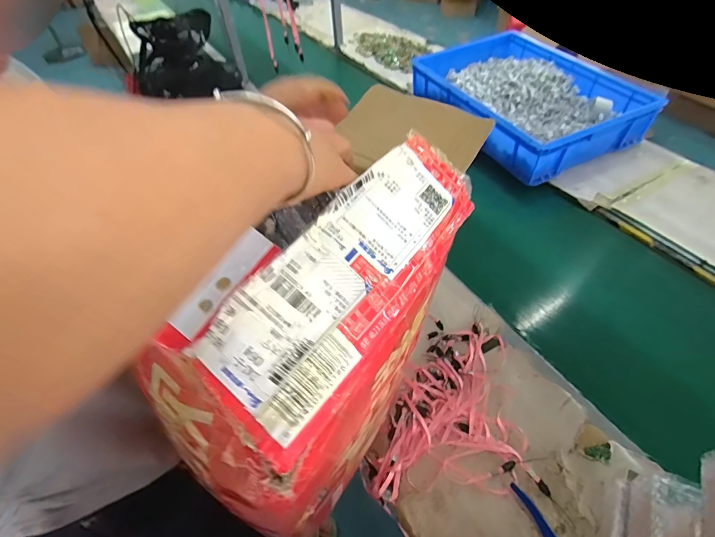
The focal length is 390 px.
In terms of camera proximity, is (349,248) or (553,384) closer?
(349,248)

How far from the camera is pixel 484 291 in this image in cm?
127.2

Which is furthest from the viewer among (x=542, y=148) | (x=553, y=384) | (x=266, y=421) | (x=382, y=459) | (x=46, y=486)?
(x=542, y=148)

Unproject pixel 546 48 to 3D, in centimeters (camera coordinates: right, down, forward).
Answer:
(66.3, -77.0, 137.0)

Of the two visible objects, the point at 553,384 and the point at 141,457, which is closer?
the point at 141,457

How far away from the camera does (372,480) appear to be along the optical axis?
1.955 feet

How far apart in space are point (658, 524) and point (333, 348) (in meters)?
0.403

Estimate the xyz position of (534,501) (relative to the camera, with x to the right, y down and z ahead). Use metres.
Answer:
(0.258, 0.340, 0.570)

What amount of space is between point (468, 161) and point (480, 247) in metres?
0.956

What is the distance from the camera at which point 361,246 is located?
26.5 cm

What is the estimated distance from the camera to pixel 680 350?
2.628 feet

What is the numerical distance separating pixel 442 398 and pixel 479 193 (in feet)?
2.574

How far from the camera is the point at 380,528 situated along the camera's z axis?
1288 millimetres

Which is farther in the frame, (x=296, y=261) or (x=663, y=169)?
(x=663, y=169)

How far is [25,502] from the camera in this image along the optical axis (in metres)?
0.355

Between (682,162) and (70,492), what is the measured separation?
4.794ft

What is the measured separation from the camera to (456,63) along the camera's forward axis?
1399mm

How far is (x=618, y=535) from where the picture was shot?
0.433 m

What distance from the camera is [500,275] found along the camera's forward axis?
4.034 feet

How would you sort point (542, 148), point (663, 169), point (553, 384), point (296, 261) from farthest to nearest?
point (663, 169), point (542, 148), point (553, 384), point (296, 261)

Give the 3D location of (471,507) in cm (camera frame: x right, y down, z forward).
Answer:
(16.3, 34.3, 56.1)

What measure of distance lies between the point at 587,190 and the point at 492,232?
301mm

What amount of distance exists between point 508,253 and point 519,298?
0.461ft
